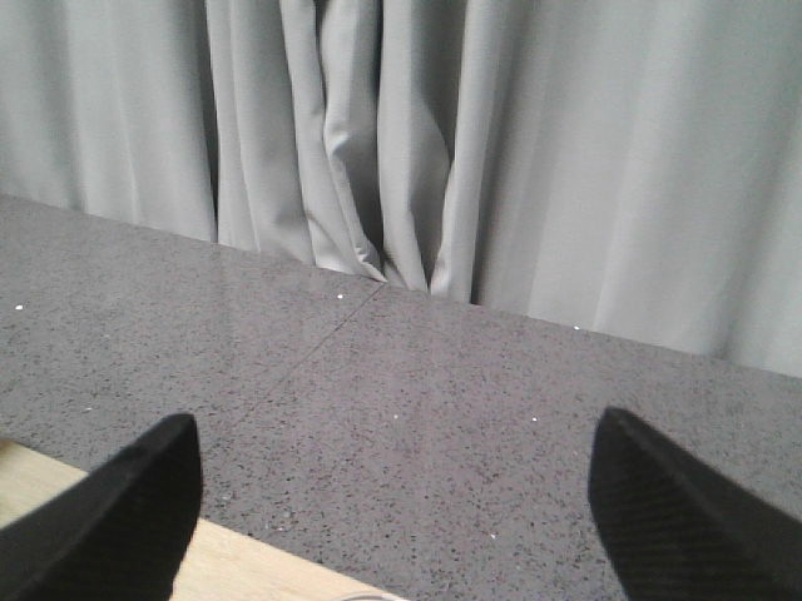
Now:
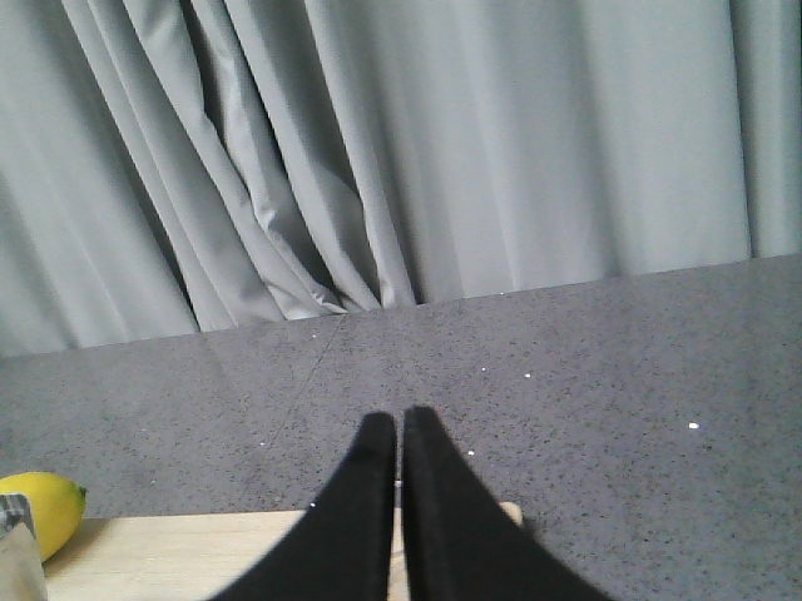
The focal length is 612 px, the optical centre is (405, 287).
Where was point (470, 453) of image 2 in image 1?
[492, 537]
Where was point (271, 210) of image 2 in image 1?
[343, 133]
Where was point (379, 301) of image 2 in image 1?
[427, 283]
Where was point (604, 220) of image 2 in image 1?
[739, 288]
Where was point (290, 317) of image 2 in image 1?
[320, 263]
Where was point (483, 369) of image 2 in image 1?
[533, 420]
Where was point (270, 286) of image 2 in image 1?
[310, 219]
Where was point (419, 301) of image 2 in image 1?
[473, 300]
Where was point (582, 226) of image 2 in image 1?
[710, 285]
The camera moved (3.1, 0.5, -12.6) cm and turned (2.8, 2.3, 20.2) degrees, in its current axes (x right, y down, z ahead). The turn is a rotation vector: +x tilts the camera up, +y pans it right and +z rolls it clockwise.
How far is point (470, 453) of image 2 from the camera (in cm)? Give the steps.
Same point in image 1: (492, 537)
Lens distortion: small
Corrected for the turn = (492, 537) rotated by (-2.8, -2.3, -20.2) degrees = (556, 528)
Parallax in x = 556 - 470 = 86 px
Pixels from centre = 556 - 405 = 151 px
Depth = (focal length * move right - pixels from centre * move ahead) / parallax = (612 * 3.1 - 151 * (-12.6)) / 86 = (1897.2 - (-1902.6)) / 86 = 3799.8 / 86 = 44.2 cm
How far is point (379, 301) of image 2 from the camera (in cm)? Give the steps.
Same point in image 1: (427, 283)
Lens distortion: small
Corrected for the turn = (427, 283) rotated by (-2.8, -2.3, -20.2) degrees = (405, 309)
Parallax in x = 405 - 379 = 26 px
Pixels from centre = 405 - 405 = 0 px
Depth = (focal length * move right - pixels from centre * move ahead) / parallax = (612 * 3.1 - 0 * (-12.6)) / 26 = (1897.2 - 0) / 26 = 1897.2 / 26 = 73.0 cm
